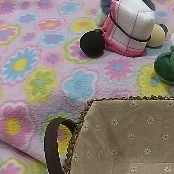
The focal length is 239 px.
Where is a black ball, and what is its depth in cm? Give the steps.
Location: (92, 42)
Endpoints: (79, 46), (104, 41)
Span in pixels = √((104 − 79)² + (46 − 41)²) = 25 px
Actual span ≈ 3.8 cm
Depth = focal length × actual span / span in pixels = 239 × 3.8 / 25 = 36.3 cm
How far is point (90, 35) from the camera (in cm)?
33.8
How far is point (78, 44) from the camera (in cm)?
37.7
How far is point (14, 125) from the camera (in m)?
0.306
